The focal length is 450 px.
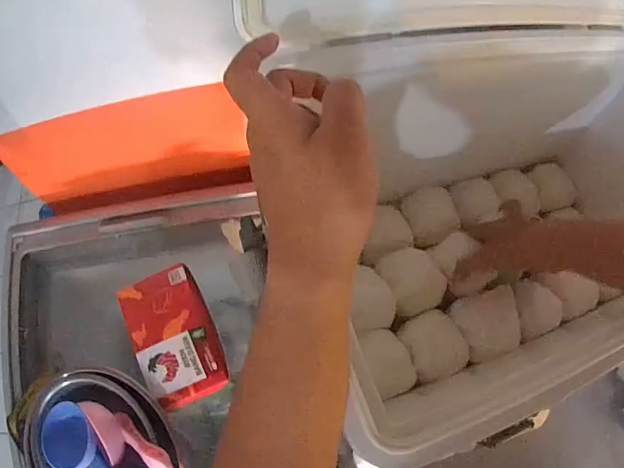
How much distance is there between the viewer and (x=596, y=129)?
1.735 ft

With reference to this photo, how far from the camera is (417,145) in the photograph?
50.3cm

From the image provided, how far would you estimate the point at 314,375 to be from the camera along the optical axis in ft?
0.750

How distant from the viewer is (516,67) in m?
0.416

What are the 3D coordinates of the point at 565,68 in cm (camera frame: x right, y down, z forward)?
(27.5, -19.1, 42.4)

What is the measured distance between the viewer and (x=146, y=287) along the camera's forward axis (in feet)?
1.926

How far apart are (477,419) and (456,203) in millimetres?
397

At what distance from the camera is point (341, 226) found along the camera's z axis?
225 millimetres

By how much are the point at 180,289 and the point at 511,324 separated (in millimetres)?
420

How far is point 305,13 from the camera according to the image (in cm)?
32.7

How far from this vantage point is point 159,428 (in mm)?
504

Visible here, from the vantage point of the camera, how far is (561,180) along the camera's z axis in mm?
609

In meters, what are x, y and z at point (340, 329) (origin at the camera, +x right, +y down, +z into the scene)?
(0.014, 0.051, 0.238)

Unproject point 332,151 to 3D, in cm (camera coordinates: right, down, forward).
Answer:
(1.0, -4.1, 22.4)
